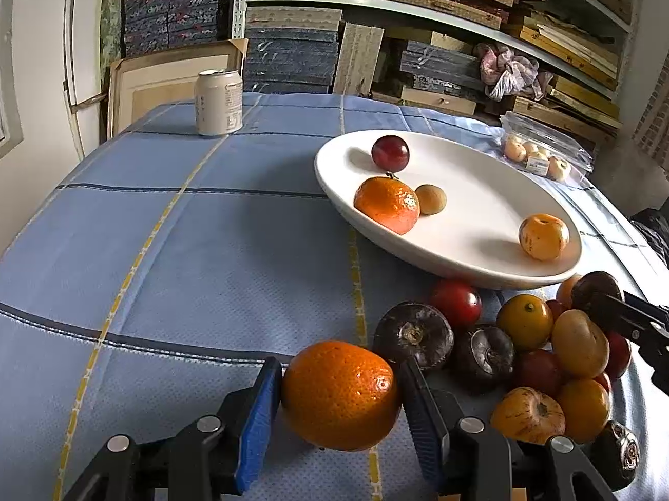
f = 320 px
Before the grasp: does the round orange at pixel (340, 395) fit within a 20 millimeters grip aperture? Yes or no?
no
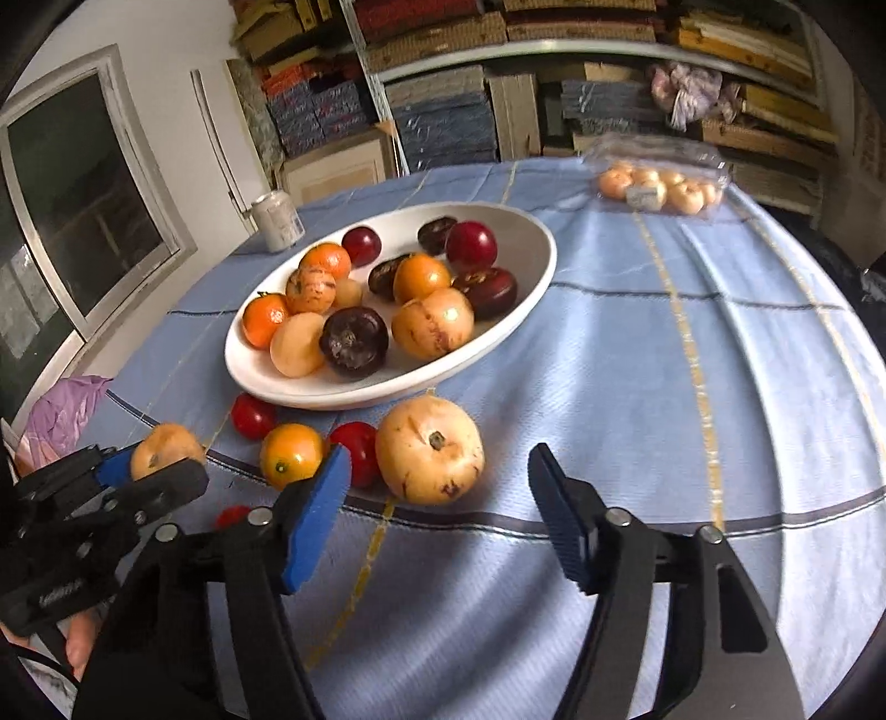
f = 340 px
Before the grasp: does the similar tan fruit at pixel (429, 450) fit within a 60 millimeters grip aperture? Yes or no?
yes
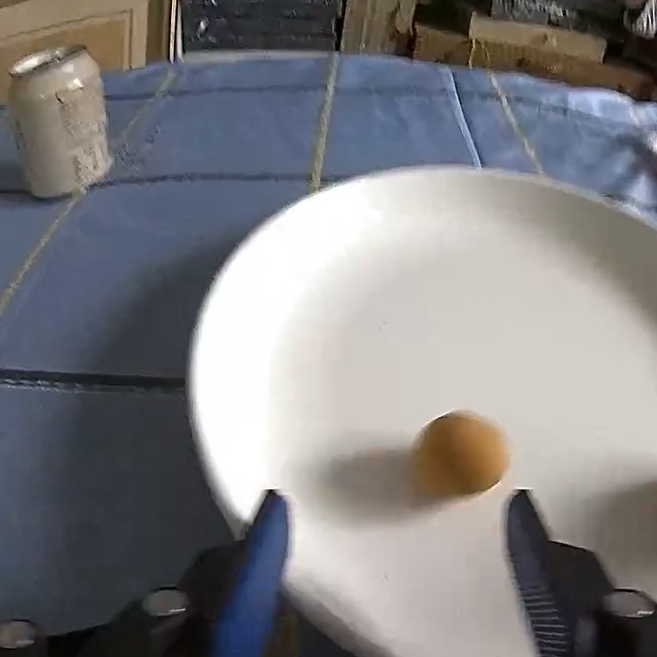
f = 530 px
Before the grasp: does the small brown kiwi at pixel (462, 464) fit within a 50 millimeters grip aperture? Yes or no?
yes
